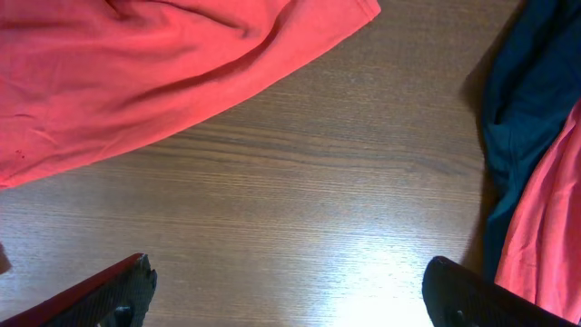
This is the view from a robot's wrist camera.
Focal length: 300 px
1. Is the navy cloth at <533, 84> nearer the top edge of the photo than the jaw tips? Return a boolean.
True
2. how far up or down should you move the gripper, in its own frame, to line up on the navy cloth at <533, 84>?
Up: 2.2 cm
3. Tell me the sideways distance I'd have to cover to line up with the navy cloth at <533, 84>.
Right: 24.0 cm
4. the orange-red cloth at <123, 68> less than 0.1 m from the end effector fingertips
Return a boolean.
False
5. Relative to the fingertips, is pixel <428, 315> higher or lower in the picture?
Lower
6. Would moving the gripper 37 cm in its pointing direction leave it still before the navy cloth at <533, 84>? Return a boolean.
False
